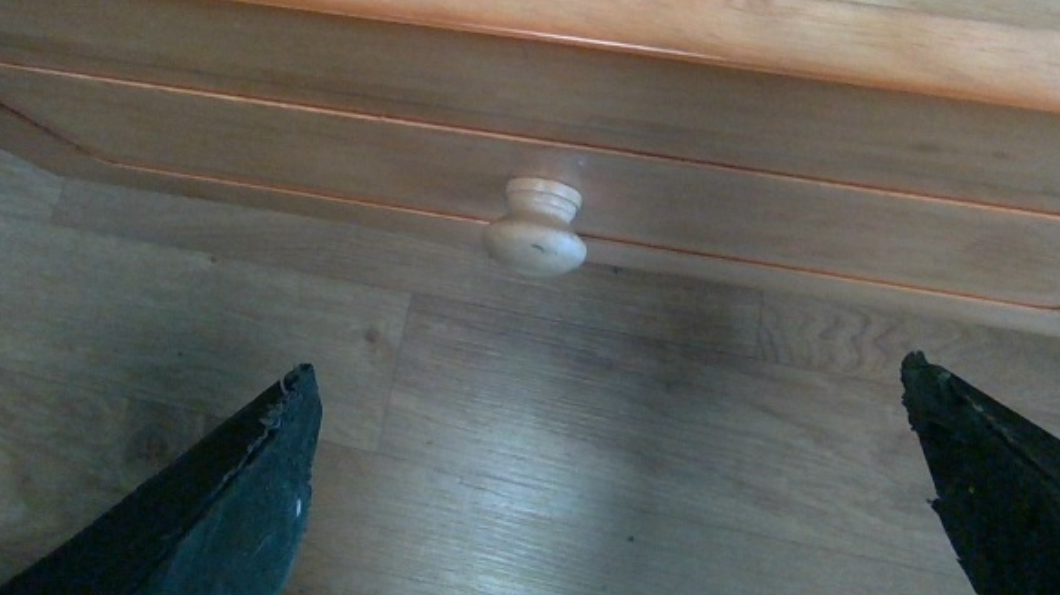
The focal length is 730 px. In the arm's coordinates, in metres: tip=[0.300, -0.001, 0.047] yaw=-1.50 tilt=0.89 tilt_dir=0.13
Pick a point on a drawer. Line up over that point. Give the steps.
Drawer: at (896, 239)
Where the gripper would land: (589, 475)
Offset right in the image ≈ 0.069 m
Offset up in the image ≈ 0.041 m
Image right, in the arm's axes = (cos(yaw), sin(yaw)) = (cos(-1.50), sin(-1.50)) = (0.071, -0.997)
Image up, in the arm's axes = (-sin(yaw), cos(yaw)) = (0.997, 0.071)
Move = offset right × image right + offset up × image up = 0.069 × (0.071, -0.997) + 0.041 × (0.997, 0.071) = (0.046, -0.066) m
New position = tip + move = (0.300, -0.001) + (0.046, -0.066) = (0.346, -0.067) m
Distance to move = √(0.046² + (-0.066)²) = 0.080 m
Lined up before moving (within 0.02 m)? 0.080 ≥ 0.02, so no
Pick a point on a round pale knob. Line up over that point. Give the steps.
Round pale knob: at (532, 241)
Where the gripper would land: (589, 475)
Offset right in the image ≈ -0.014 m
Offset up in the image ≈ 0.039 m
Image right, in the arm's axes = (cos(yaw), sin(yaw)) = (cos(-1.50), sin(-1.50)) = (0.071, -0.997)
Image up, in the arm's axes = (-sin(yaw), cos(yaw)) = (0.997, 0.071)
Move = offset right × image right + offset up × image up = -0.014 × (0.071, -0.997) + 0.039 × (0.997, 0.071) = (0.038, 0.017) m
New position = tip + move = (0.300, -0.001) + (0.038, 0.017) = (0.338, 0.016) m
Distance to move = √(0.038² + 0.017²) = 0.042 m
Lined up before moving (within 0.02 m)? 0.042 ≥ 0.02, so no
